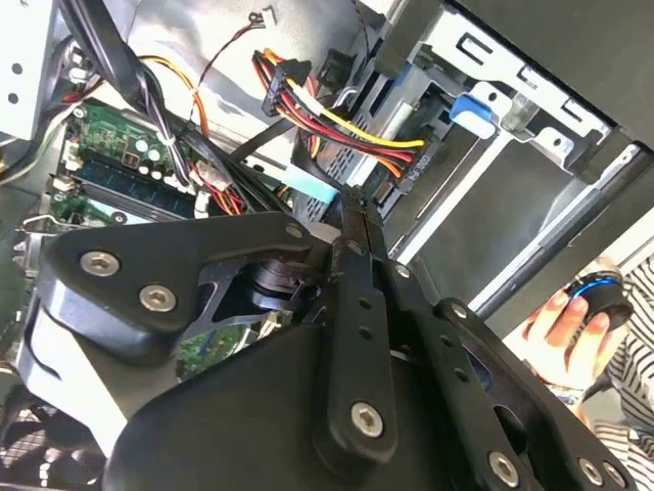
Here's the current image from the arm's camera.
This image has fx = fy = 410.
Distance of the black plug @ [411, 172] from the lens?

Approximately 15.5 centimetres.

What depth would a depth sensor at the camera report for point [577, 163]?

Approximately 15.6 centimetres.

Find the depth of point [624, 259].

Approximately 42.6 centimetres.

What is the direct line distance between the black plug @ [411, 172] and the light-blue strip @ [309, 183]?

Approximately 4.0 centimetres.

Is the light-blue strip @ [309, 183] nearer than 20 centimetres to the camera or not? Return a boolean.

True

